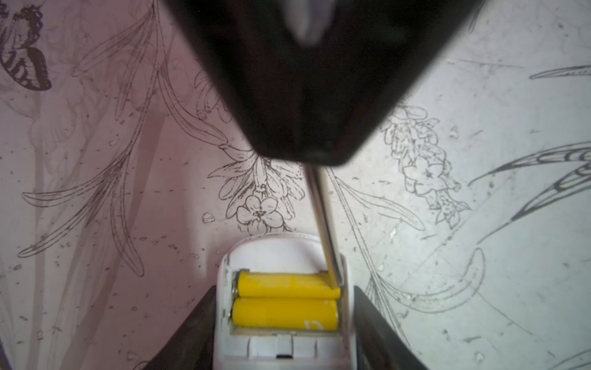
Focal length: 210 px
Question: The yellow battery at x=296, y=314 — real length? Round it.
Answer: I make the yellow battery at x=296, y=314 about 0.04 m.

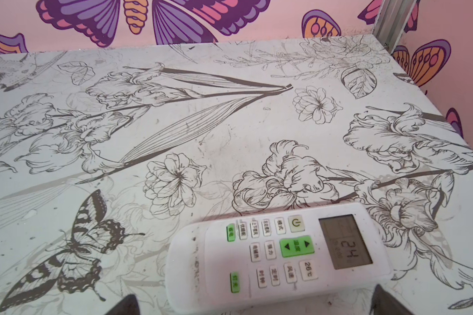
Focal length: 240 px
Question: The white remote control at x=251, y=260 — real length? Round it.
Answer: I make the white remote control at x=251, y=260 about 0.15 m.

